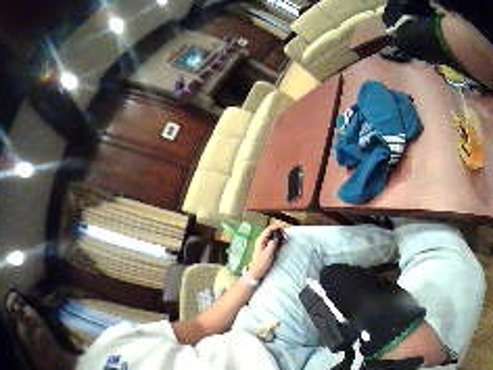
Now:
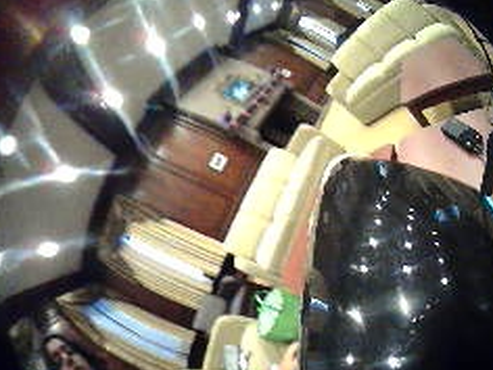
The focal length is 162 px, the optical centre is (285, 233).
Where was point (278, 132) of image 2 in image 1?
[232, 97]
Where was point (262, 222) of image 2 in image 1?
[220, 176]
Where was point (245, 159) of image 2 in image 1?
[197, 126]
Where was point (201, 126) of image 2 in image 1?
[153, 97]
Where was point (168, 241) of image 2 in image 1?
[125, 220]
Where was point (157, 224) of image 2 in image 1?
[112, 204]
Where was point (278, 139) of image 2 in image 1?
[232, 102]
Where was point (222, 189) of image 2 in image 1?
[175, 157]
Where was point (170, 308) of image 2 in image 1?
[137, 295]
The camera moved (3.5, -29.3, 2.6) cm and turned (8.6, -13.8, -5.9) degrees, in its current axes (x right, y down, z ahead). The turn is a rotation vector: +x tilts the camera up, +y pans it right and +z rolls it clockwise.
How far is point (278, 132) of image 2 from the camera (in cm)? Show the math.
In image 1: (232, 97)
Lens distortion: too large to triangulate
Depth ~ 351.1 cm
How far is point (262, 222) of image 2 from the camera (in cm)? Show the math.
In image 1: (220, 176)
Lens distortion: too large to triangulate
Depth ~ 193.6 cm
